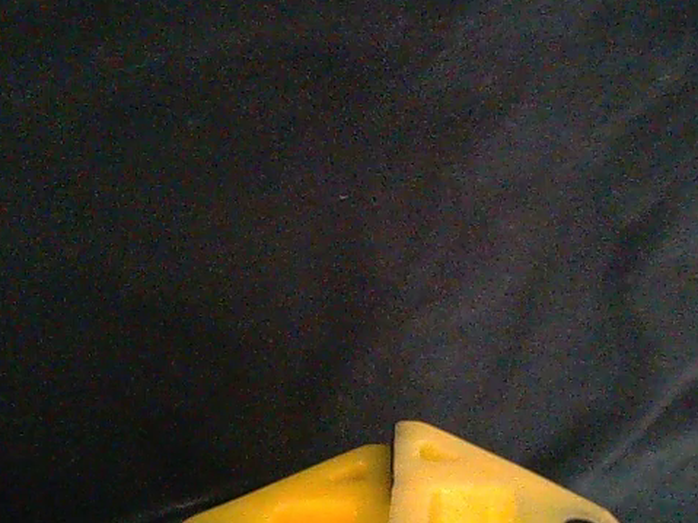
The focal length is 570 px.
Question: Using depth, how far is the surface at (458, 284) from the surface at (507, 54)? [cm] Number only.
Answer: 5.2

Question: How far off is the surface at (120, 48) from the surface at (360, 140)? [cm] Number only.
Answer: 4.6

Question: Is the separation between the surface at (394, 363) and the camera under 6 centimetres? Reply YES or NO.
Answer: NO

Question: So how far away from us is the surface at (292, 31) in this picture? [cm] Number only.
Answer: 10.4

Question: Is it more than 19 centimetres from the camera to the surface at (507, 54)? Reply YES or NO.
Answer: NO

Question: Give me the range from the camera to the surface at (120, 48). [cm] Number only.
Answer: 9.8

